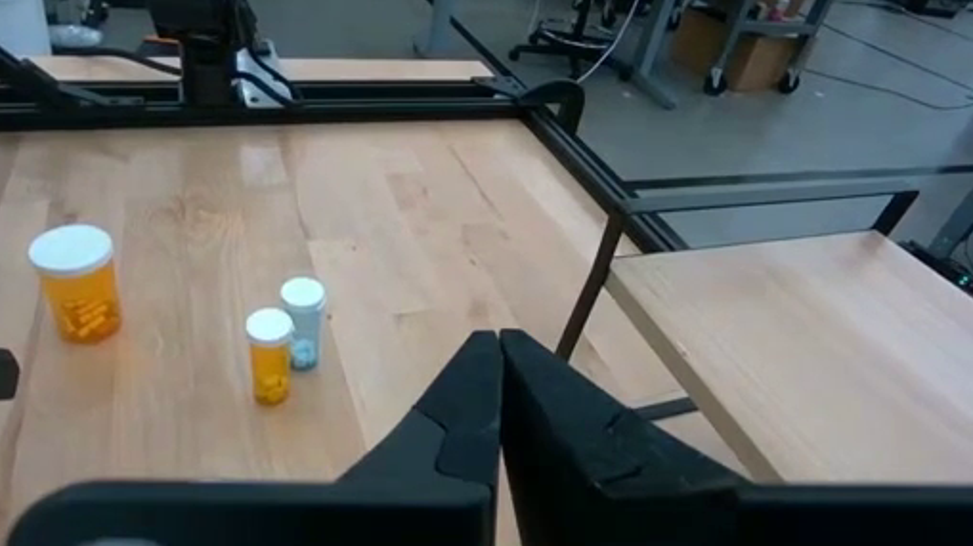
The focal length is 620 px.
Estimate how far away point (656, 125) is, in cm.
295.5
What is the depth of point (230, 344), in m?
0.417
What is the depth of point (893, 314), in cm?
30.1
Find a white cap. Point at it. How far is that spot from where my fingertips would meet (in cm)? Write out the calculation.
Where the fingertips would meet: pixel (495, 353), depth ≈ 10.9 cm
White cap: pixel (69, 251), depth ≈ 37.1 cm
Ahead = object depth - fingertip depth = 37.1 - 10.9 = 26.2 cm
Right of the fingertips ≈ -23.0 cm
Down from the fingertips ≈ -1.7 cm
Total distance = √(ahead² + right² + down²) = √(26.2² + (-23.0)² + (-1.7)²) = 34.9 cm
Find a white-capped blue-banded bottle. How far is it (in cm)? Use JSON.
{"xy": [302, 293], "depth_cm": 37.7}
